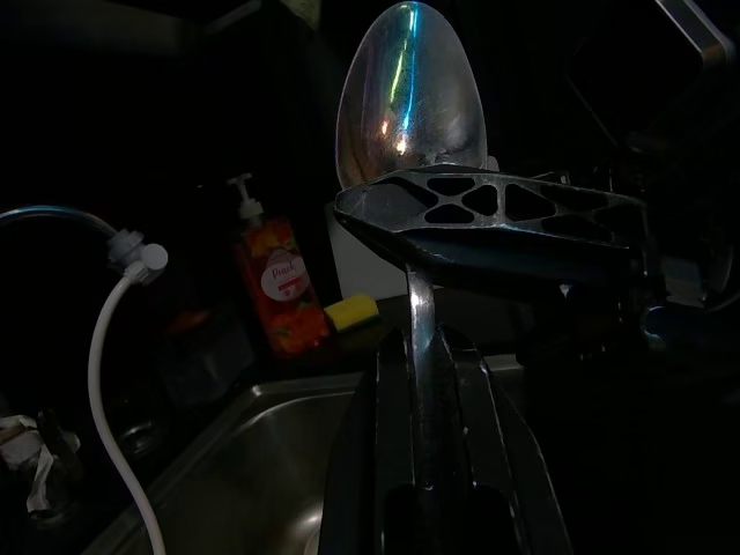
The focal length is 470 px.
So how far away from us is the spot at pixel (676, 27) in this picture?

The spot at pixel (676, 27) sits about 4.8 inches away.

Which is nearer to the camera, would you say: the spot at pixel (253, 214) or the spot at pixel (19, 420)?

The nearer one is the spot at pixel (19, 420).

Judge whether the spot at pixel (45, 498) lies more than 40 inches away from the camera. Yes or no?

No.

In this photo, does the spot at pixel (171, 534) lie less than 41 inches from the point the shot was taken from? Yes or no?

Yes.

